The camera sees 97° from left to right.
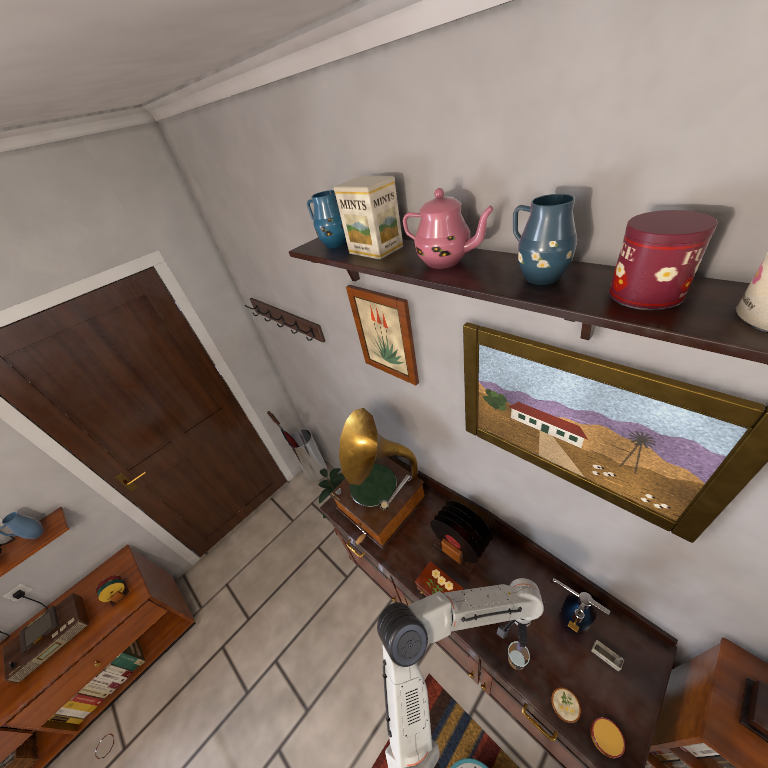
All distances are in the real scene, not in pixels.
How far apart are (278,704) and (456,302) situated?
2.440 meters

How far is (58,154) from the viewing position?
1446 mm

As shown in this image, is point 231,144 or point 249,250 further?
point 249,250

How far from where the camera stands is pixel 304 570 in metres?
2.512

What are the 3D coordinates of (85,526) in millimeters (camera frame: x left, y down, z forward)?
(1776, 848, 2029)

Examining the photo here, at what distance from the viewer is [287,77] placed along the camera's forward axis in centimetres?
96.7

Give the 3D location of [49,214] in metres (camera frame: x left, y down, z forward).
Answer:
(1.458, -0.739, 1.487)

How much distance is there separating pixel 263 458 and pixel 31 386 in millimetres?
1509

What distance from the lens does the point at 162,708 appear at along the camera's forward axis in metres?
2.045

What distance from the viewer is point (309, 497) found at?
9.759 feet

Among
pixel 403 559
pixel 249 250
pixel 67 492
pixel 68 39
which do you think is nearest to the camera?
pixel 68 39

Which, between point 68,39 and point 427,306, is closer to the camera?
point 68,39

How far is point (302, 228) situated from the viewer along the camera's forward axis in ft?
4.385

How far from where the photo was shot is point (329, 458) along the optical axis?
121.97 inches

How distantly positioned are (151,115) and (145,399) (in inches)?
57.23

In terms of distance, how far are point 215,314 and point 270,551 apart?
72.07 inches

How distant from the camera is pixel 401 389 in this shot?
1.530m

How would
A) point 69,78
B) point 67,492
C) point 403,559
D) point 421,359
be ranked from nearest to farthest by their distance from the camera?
point 69,78
point 421,359
point 403,559
point 67,492

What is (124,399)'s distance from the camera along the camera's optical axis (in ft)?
6.415

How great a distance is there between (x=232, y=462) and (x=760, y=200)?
113.60 inches

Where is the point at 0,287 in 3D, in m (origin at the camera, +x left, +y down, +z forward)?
(1.639, -0.412, 1.458)

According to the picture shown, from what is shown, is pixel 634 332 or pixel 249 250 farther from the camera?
pixel 249 250

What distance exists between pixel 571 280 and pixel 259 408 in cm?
240.3
